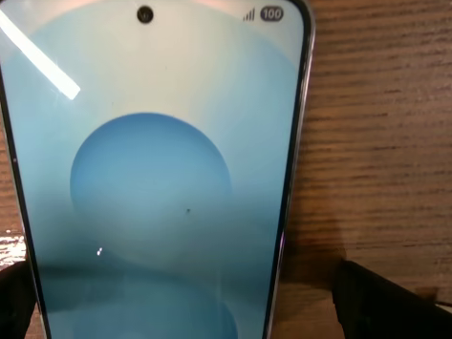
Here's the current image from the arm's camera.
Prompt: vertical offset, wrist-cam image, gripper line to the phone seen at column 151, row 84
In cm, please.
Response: Up by 5.8 cm.

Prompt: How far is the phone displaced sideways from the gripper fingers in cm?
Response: Left by 0.8 cm.

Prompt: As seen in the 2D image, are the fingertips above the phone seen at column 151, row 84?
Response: No.

